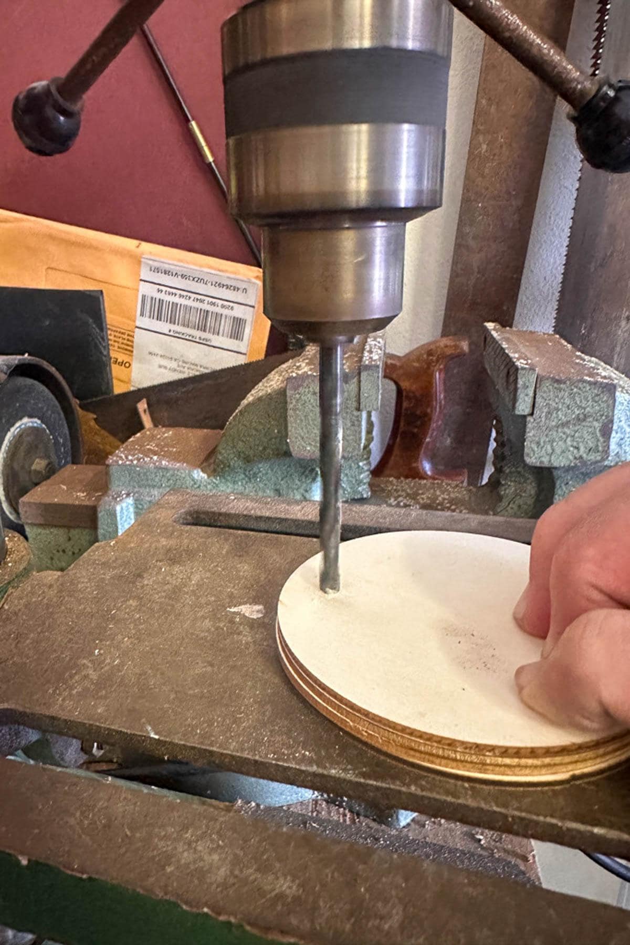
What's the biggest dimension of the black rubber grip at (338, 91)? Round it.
0.05 m
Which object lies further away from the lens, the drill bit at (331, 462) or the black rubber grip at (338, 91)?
the drill bit
